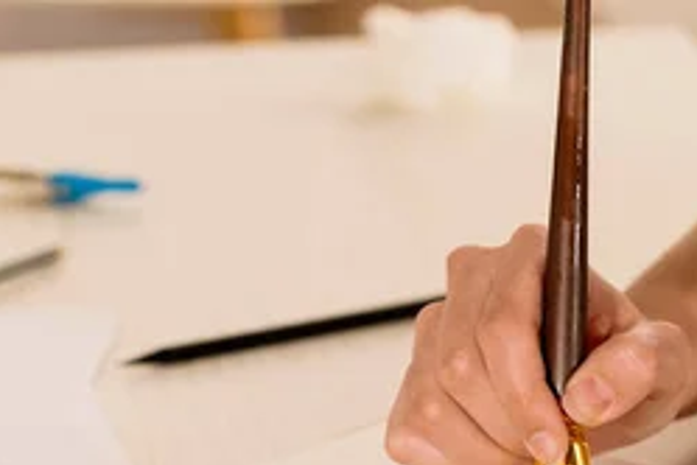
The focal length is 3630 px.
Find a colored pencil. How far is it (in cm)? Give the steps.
Pixel: (284, 334)
Edges: (130, 362), (435, 301)
Apparent span = √((435 - 130)² + (362 - 301)²) = 311 px
Actual span ≈ 11.2 cm
Distance from the camera = focal length · actual span / apparent span = 3630 · 11.2 / 311 = 130.7 cm
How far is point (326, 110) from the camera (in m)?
1.644
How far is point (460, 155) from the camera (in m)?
1.569
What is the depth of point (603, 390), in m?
1.074
